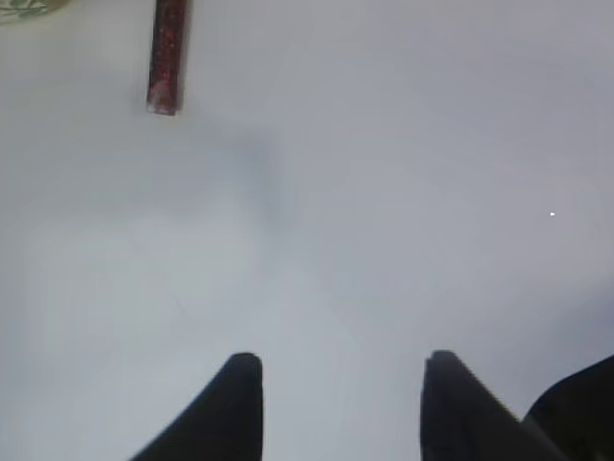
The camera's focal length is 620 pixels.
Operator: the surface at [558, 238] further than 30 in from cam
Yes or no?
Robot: no
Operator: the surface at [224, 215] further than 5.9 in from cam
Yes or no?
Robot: yes
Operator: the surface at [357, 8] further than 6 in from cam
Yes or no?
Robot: yes
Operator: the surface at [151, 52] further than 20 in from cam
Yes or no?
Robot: no
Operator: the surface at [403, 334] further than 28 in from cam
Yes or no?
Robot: no
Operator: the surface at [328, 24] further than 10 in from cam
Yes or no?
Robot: yes
